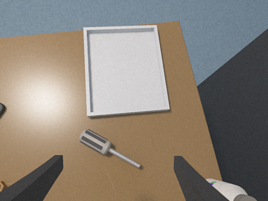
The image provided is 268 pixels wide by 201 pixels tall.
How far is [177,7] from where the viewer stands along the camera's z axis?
4.559 ft

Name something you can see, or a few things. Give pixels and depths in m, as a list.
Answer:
- screwdriver [102, 146]: 0.326 m
- tray [124, 70]: 0.390 m
- bottle [230, 191]: 0.272 m

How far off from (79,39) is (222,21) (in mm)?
1328

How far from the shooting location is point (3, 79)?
0.366 metres

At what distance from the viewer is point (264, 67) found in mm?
600

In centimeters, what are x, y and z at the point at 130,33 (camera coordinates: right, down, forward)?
(-0.8, -14.7, 41.5)

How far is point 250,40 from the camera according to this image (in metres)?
1.370

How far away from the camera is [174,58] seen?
0.411 m

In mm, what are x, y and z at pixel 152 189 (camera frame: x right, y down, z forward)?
(33, 158, 338)

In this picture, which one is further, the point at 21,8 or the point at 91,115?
the point at 21,8

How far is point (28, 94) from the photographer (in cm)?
36.3

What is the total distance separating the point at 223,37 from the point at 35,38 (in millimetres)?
1320

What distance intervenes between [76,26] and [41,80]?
3.391 feet

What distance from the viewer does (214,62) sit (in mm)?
1296

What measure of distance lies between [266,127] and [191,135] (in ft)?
1.365

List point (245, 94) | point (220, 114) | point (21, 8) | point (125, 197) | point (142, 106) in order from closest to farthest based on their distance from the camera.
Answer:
point (125, 197)
point (142, 106)
point (245, 94)
point (220, 114)
point (21, 8)

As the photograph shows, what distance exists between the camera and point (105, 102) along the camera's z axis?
1.211 feet

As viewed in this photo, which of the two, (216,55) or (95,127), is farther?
(216,55)
